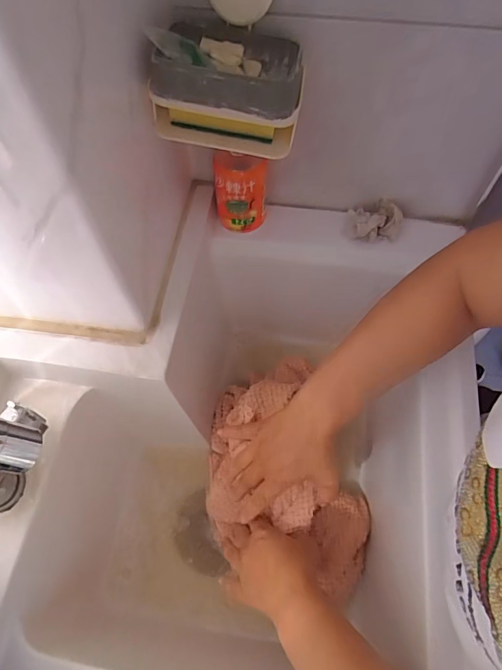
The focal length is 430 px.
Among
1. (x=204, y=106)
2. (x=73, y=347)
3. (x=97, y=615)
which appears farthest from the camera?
(x=97, y=615)

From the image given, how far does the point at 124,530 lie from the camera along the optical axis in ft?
1.799

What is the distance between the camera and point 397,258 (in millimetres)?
529

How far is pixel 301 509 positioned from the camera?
0.472m

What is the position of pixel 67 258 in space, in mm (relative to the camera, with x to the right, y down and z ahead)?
(-156, -65, 366)

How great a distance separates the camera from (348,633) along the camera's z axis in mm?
343

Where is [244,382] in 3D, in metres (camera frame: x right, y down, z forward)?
(-0.010, 0.075, 0.683)

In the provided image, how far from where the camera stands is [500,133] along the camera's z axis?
17.44 inches

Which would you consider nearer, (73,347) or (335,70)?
(335,70)

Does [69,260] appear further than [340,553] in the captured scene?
No

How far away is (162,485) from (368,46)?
0.543 m

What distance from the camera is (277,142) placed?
393 millimetres

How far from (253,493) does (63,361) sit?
0.249m

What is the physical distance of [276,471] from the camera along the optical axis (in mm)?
441

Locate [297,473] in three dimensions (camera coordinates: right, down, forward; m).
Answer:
(0.046, 0.140, 0.432)

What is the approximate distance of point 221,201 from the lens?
0.508 m

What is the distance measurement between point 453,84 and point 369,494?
470mm

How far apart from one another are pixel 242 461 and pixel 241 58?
0.399 m

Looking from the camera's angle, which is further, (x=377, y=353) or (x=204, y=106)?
(x=377, y=353)

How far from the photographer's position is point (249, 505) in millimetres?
475

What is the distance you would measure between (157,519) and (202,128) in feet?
1.532

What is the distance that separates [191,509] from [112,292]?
1.056ft

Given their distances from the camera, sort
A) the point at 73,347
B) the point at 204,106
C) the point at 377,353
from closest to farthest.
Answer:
the point at 204,106
the point at 377,353
the point at 73,347
